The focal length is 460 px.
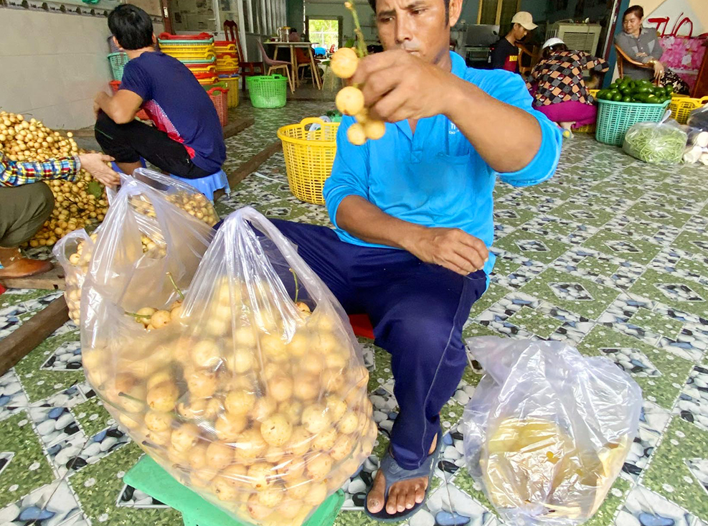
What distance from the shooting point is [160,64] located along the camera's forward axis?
236cm

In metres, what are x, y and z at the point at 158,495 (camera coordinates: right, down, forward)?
(-0.35, 0.41, 0.86)

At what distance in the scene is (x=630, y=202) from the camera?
3138mm

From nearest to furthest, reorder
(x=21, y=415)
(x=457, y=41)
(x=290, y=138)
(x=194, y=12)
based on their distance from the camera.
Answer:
(x=21, y=415) → (x=290, y=138) → (x=194, y=12) → (x=457, y=41)

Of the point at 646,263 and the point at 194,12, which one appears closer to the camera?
the point at 646,263

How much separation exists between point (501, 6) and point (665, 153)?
25.0ft

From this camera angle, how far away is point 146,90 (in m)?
2.42

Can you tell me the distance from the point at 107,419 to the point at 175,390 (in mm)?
771

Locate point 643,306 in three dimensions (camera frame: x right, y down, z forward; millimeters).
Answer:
(1230, 178, 1924)

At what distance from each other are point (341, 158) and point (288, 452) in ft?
2.61

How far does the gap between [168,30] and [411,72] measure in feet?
19.5

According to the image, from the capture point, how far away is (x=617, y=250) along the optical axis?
2.43m

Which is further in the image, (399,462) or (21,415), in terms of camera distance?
(21,415)

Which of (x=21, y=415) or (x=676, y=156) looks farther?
(x=676, y=156)

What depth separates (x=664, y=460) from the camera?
124 cm

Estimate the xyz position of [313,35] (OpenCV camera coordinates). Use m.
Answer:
(-1.98, -11.39, 22.88)

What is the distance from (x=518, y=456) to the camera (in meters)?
1.14

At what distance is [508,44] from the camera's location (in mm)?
4964

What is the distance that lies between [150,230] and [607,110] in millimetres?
4893

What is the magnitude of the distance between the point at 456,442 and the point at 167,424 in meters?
0.84

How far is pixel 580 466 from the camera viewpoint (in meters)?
1.12

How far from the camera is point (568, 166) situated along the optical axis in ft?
13.0

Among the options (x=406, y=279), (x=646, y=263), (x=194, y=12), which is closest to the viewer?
(x=406, y=279)
